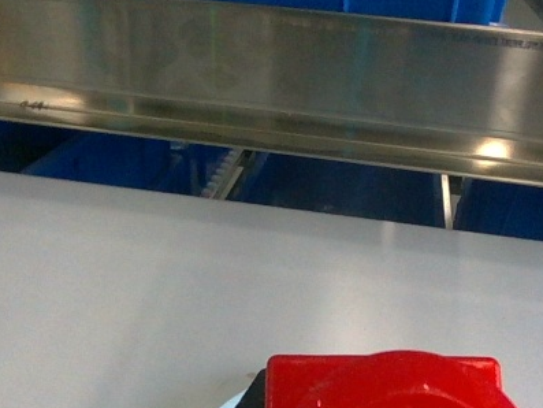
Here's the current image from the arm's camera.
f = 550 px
### Give me the direct distance from the spot at (6, 337) to the spot at (479, 77). Answer in mm.
~362 millimetres

### Is the spot at (479, 77) less than 700 millimetres from the camera? Yes or no?
Yes.

### Check whether the distance from the camera to the spot at (43, 385) exceeds 600 millimetres. Yes or no?
No.

### 800 millimetres: is the spot at (319, 326) farther than that from the camera? Yes or no?
No.

### What distance separates the spot at (220, 389) from the camera, in mm?
Roughly 345 millimetres.

